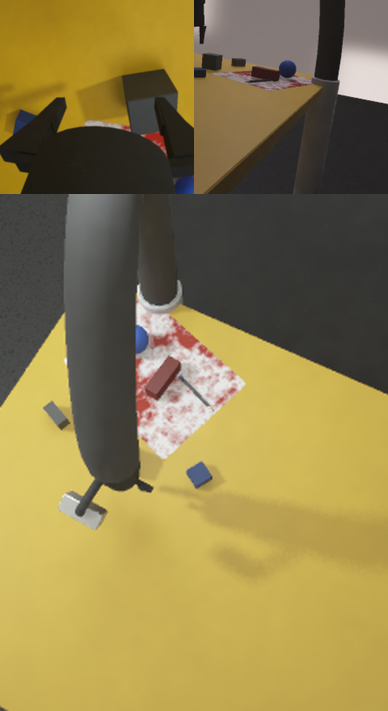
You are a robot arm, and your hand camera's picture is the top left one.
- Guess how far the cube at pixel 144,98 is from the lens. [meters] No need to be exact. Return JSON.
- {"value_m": 0.16}
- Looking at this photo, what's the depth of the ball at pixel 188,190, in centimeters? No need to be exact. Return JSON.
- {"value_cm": 28}
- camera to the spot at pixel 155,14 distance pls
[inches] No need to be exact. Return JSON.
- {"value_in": 6}
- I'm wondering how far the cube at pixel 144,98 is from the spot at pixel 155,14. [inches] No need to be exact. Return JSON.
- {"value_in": 3}
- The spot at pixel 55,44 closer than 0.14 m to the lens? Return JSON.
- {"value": false}
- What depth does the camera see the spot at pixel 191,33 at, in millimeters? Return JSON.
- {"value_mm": 167}
